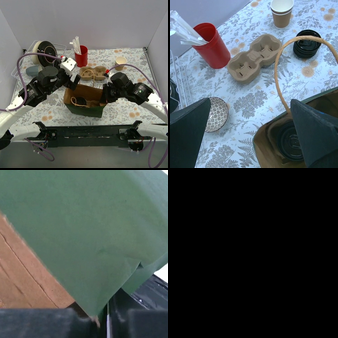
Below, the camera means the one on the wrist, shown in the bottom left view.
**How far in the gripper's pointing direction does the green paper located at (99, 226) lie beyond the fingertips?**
Roughly 1.4 cm ahead of the tips.

